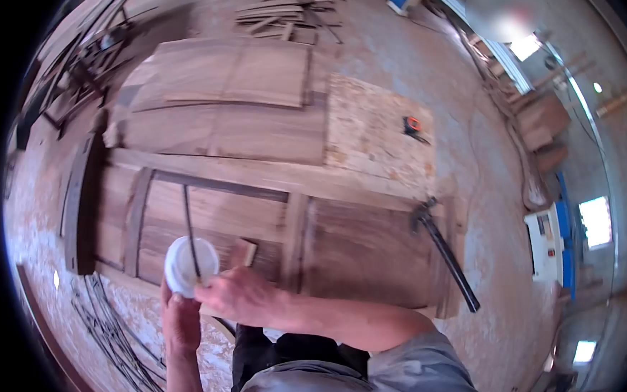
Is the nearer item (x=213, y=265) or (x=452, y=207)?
(x=213, y=265)

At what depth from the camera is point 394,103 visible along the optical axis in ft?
2.43

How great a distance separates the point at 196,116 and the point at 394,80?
1.77 m

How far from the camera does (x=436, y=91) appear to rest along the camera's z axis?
1.90m

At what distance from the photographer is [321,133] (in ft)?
2.07

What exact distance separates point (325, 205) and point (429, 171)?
431mm

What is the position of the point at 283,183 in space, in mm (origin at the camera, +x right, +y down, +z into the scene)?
(-75, -29, 541)

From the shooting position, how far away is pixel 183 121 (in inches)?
22.51

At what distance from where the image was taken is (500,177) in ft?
5.67

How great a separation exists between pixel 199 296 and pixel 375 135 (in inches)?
26.06

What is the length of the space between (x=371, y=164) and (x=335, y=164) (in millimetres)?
120

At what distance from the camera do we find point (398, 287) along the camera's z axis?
0.54 meters

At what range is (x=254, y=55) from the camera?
619mm

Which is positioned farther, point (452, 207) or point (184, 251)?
point (452, 207)

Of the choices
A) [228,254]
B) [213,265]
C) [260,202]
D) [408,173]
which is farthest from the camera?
[408,173]

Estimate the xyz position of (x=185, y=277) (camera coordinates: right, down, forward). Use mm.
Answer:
(-252, 154, 350)

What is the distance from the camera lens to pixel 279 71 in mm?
618

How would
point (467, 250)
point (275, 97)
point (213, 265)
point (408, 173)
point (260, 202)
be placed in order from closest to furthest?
point (213, 265) < point (260, 202) < point (275, 97) < point (408, 173) < point (467, 250)

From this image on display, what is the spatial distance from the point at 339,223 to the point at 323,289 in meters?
0.17

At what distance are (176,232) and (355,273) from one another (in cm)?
50.1

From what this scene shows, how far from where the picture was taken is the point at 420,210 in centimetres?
57.7

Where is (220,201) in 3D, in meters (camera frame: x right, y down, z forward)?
(-0.230, 0.012, 0.506)
